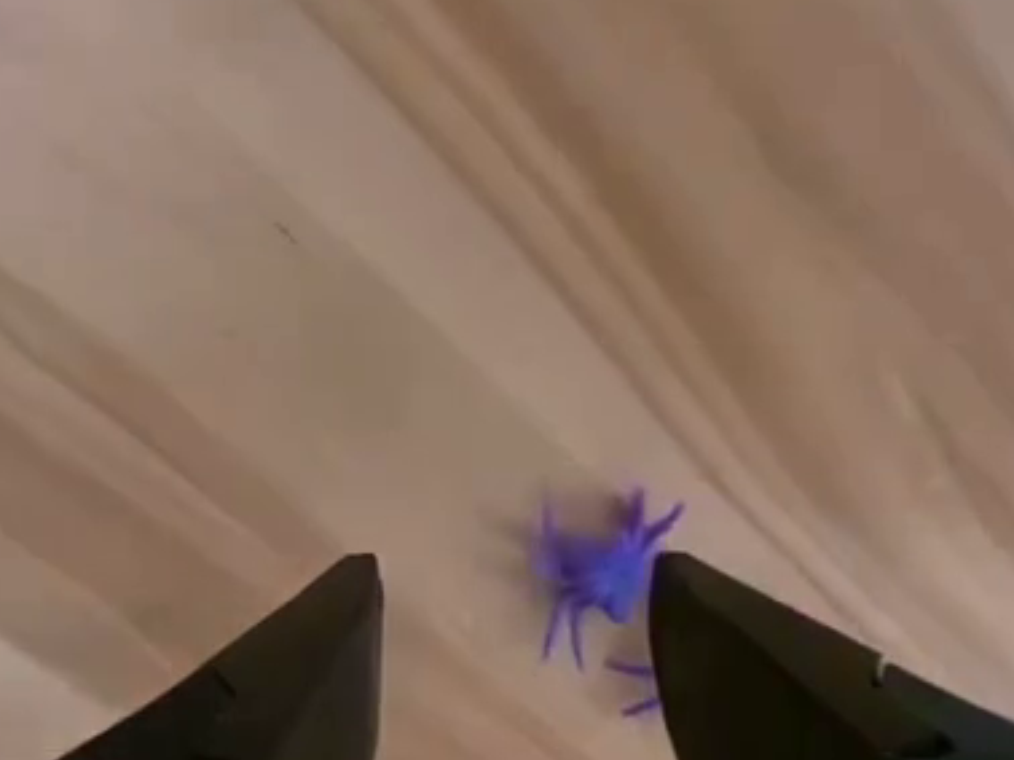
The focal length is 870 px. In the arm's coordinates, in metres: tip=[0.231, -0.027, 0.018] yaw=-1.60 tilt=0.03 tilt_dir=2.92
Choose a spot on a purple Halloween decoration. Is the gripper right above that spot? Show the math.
Purple Halloween decoration: at (594, 570)
Going straight down, the gripper lands at: (515, 491)
Gap right in the image ≈ 0.013 m
Gap up in the image ≈ -0.014 m
Image right, in the arm's axes = (cos(yaw), sin(yaw)) = (cos(-1.60), sin(-1.60)) = (-0.029, -1.000)
Image up, in the arm's axes = (-sin(yaw), cos(yaw)) = (1.000, -0.029)
Move = gap right · image right + gap up · image up = 0.013 · (-0.029, -1.000) + (-0.014) · (1.000, -0.029) = (-0.014, -0.013) m
Goal = tip + move = (0.231, -0.027) + (-0.014, -0.013) = (0.217, -0.040) m
Length of the move = √((-0.014)² + (-0.013)²) = 0.019 m
Lined up (within 0.02 m)? 0.019 < 0.02, so yes
